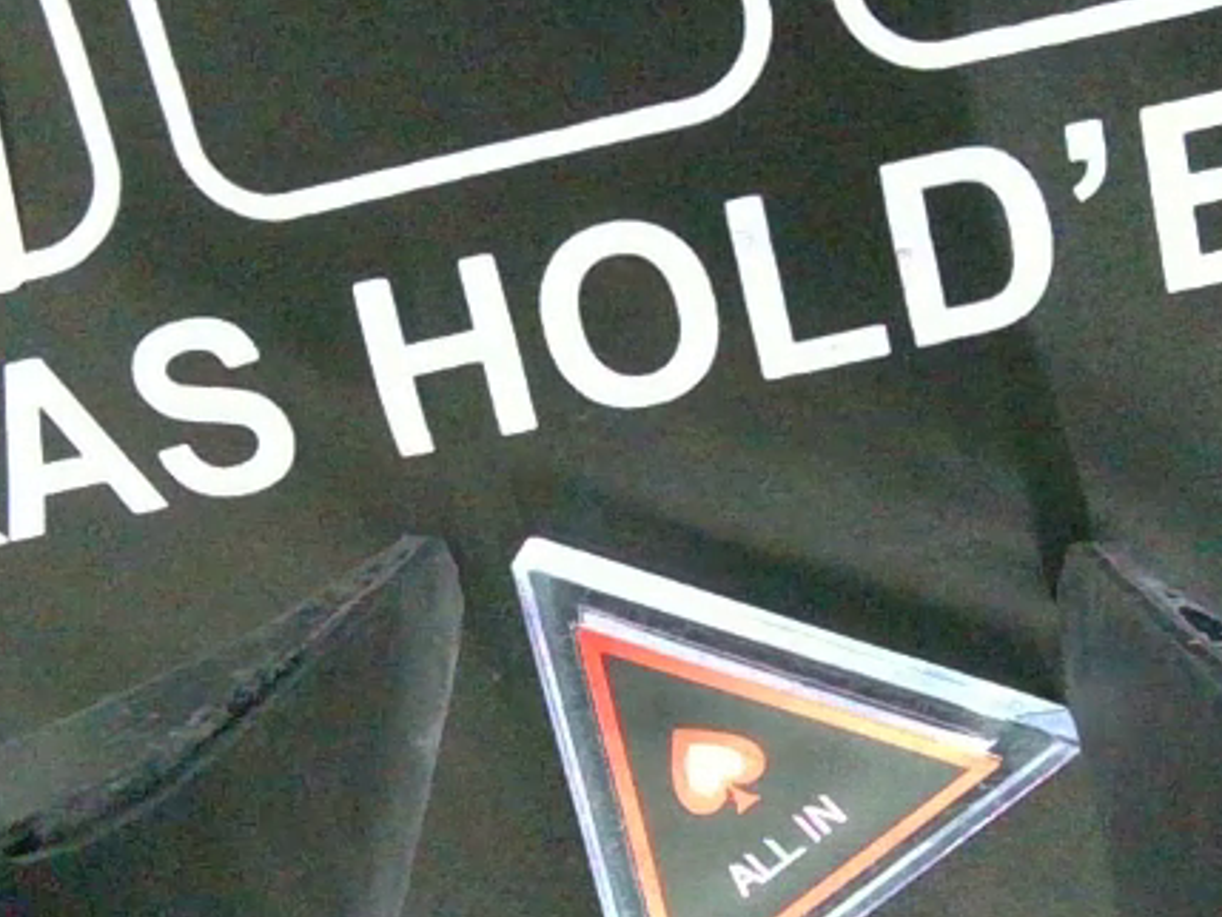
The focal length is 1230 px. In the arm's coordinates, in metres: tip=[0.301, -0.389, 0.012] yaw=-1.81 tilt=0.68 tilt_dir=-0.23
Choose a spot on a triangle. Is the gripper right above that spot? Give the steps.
Triangle: at (796, 761)
Where the gripper would land: (747, 564)
Gap right in the image ≈ 0.006 m
Gap up in the image ≈ -0.027 m
Image right, in the arm's axes = (cos(yaw), sin(yaw)) = (cos(-1.81), sin(-1.81)) = (-0.237, -0.972)
Image up, in the arm's axes = (-sin(yaw), cos(yaw)) = (0.972, -0.237)
Move = gap right · image right + gap up · image up = 0.006 · (-0.237, -0.972) + (-0.027) · (0.972, -0.237) = (-0.028, 0.001) m
Goal = tip + move = (0.301, -0.389) + (-0.028, 0.001) = (0.273, -0.388) m
Distance to move = √((-0.028)² + 0.001²) = 0.028 m
Lined up (within 0.02 m)? 0.028 ≥ 0.02, so no
